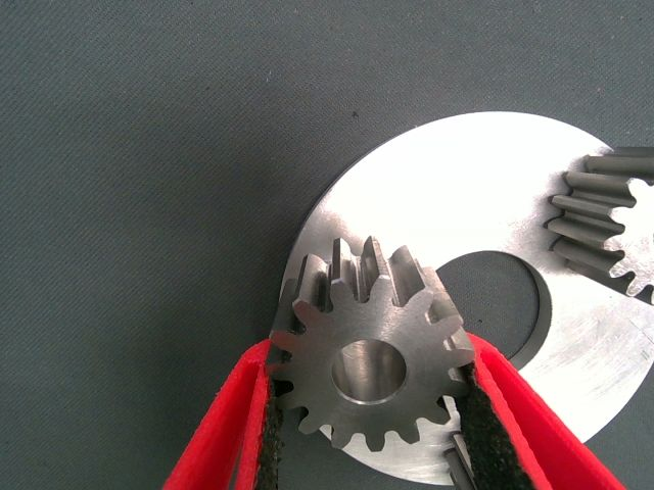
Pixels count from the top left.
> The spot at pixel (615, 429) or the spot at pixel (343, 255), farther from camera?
The spot at pixel (615, 429).
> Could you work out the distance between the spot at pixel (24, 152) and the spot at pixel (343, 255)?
10.7 centimeters.
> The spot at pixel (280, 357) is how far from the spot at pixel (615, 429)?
15.4 centimeters.
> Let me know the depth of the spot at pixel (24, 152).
12.0 centimeters.
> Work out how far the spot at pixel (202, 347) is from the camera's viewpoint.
13.9 centimeters.
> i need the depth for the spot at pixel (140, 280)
13.2 centimeters.
